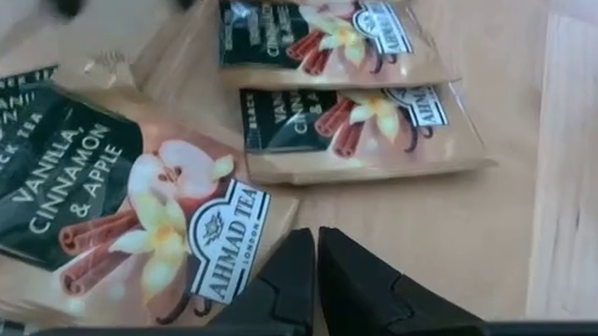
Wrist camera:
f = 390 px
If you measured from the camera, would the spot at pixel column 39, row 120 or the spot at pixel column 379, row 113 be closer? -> Between the spot at pixel column 39, row 120 and the spot at pixel column 379, row 113, the one that comes first in depth is the spot at pixel column 39, row 120.
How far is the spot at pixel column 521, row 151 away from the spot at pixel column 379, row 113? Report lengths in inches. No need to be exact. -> The vector from the spot at pixel column 521, row 151 to the spot at pixel column 379, row 113 has a length of 2 inches.
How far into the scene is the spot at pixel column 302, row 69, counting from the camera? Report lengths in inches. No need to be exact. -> The distance between the lens and the spot at pixel column 302, row 69 is 5 inches.
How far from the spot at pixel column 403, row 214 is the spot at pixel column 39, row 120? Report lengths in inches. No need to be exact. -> The estimated distance from the spot at pixel column 403, row 214 to the spot at pixel column 39, row 120 is 4 inches.
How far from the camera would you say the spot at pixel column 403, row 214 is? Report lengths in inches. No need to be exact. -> Relative to the camera, the spot at pixel column 403, row 214 sits at a depth of 4 inches.
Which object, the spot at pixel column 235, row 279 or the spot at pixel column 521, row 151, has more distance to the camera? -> Of the two, the spot at pixel column 235, row 279 and the spot at pixel column 521, row 151, the farther is the spot at pixel column 521, row 151.
